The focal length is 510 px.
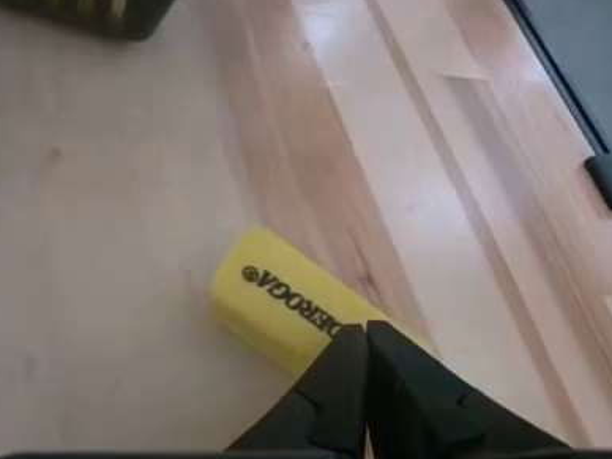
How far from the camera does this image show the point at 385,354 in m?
0.087

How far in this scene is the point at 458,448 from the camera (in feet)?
0.185

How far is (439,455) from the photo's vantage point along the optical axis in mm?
58

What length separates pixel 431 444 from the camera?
0.061 m

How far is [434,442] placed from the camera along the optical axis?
0.197 ft

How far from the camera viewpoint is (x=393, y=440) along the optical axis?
0.079m

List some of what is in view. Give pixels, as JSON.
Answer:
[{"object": "yellow stick", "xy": [355, 317]}]

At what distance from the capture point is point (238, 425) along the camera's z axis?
0.116m

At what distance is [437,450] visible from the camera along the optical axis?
0.059 metres
